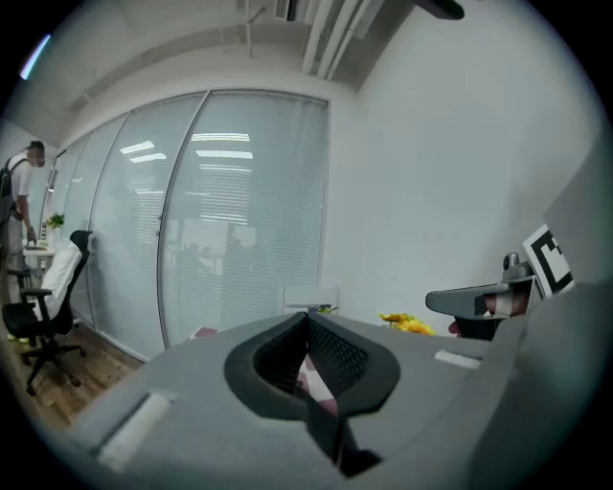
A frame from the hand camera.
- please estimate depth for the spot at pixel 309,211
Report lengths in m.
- 0.903 meters
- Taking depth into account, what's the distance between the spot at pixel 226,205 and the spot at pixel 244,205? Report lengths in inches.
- 4.5 inches
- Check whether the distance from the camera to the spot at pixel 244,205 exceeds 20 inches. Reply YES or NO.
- YES
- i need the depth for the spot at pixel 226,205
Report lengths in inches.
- 31.6 inches
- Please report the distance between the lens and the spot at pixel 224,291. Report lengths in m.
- 0.782 meters
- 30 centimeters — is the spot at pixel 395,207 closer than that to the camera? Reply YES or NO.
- NO
